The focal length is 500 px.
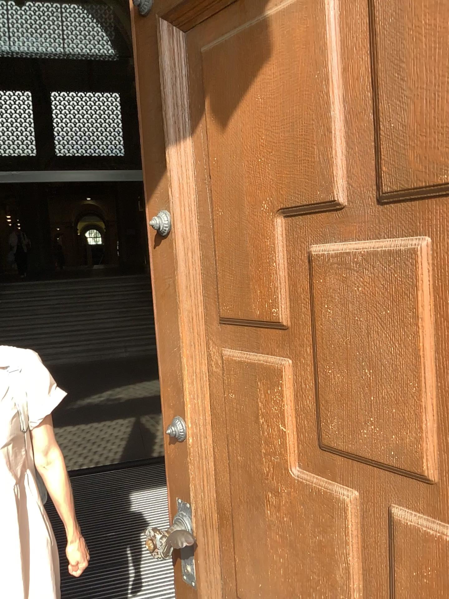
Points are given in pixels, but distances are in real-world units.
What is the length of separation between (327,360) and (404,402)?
0.51 ft

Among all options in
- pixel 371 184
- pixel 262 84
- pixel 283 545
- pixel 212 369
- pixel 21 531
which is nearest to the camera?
pixel 371 184

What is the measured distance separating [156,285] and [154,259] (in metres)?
0.07

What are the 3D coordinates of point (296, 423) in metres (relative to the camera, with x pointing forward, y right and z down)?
(0.97, 0.14, 0.25)

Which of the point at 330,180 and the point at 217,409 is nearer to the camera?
the point at 330,180

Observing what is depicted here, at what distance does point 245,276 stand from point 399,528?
1.73ft

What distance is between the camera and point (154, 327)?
1.28m

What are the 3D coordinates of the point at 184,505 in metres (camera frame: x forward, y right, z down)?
(1.25, -0.10, 0.53)

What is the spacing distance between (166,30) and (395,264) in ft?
2.54

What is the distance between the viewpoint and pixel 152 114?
121 cm

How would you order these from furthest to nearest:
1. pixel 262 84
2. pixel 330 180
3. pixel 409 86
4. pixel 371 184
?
pixel 262 84
pixel 330 180
pixel 371 184
pixel 409 86

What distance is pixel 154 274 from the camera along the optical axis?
49.8 inches

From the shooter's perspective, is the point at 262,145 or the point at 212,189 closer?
the point at 262,145

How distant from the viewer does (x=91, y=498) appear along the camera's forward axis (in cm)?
345

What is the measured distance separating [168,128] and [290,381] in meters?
0.63

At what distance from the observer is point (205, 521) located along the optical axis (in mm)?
1231

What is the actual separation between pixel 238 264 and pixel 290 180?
215mm

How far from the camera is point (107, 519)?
10.4 feet

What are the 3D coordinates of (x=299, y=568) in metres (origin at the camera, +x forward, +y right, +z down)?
(0.99, 0.15, 0.55)

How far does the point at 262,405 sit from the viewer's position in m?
1.03

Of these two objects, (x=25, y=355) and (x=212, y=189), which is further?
(x=25, y=355)

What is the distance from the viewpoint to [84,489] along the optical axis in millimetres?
3598

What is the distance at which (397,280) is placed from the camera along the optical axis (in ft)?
2.52
